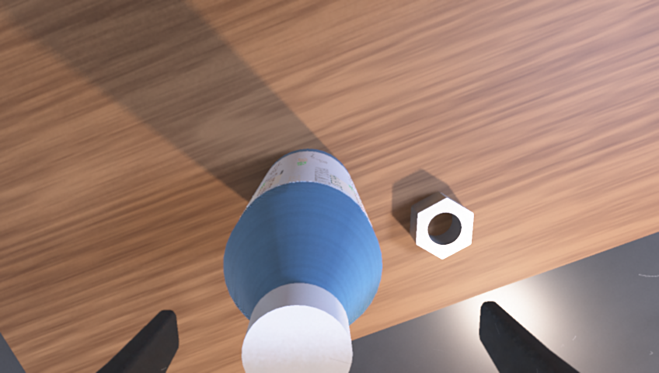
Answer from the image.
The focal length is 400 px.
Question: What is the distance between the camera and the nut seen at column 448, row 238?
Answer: 292 mm

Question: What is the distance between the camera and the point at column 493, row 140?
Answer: 288 mm

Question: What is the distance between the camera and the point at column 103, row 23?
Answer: 262 mm

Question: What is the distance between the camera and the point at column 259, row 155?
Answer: 285 mm

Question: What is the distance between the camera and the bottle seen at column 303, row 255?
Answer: 133 mm

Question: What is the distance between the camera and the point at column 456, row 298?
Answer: 315 mm

